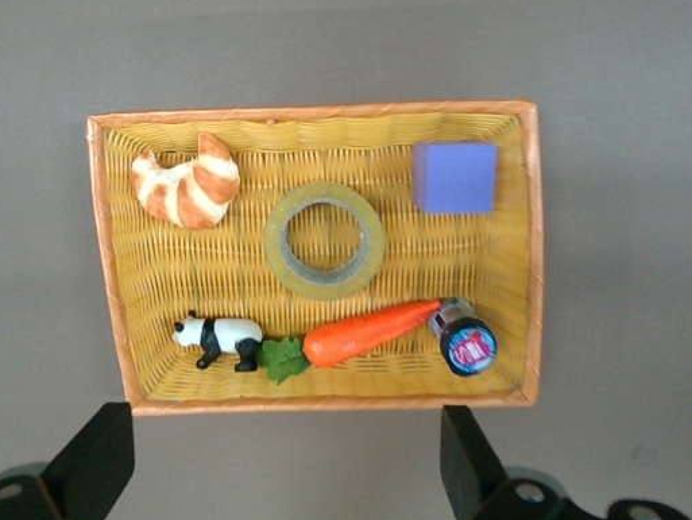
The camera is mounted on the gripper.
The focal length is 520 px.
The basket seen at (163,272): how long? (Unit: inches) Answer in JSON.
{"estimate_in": 15.5}
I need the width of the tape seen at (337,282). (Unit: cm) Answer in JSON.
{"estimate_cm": 11.0}
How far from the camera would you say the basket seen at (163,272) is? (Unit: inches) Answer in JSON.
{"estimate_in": 20.9}
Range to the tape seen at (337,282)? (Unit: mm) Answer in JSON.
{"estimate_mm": 487}
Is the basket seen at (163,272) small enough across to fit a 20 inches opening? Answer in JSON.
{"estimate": true}
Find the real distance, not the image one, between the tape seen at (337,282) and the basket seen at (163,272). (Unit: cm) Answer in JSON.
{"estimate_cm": 18.1}
